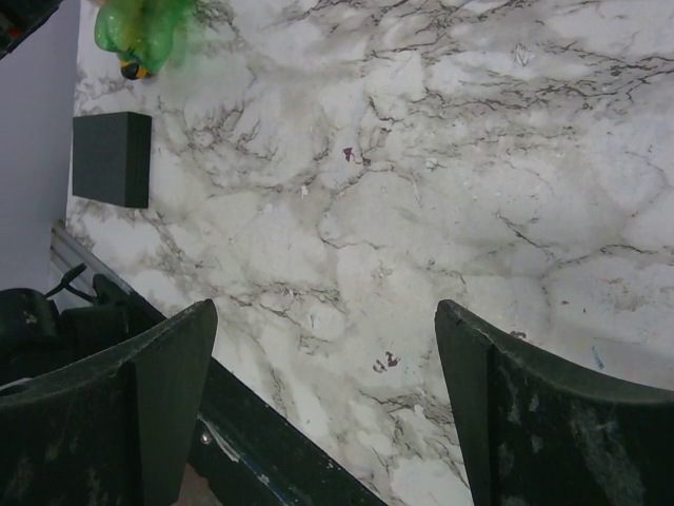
Q1. depth check: the spot at pixel <517, 74> beyond the spot at pixel <163, 241>? (yes/no)
A1. no

Q2. How far into the scene is the spot at pixel <361, 21>, counting from the camera?
A2. It's about 26 centimetres away.

Q3. Can you tell me which is farther away, the spot at pixel <0, 216> or the spot at pixel <443, 175>?
A3. It's the spot at pixel <0, 216>.

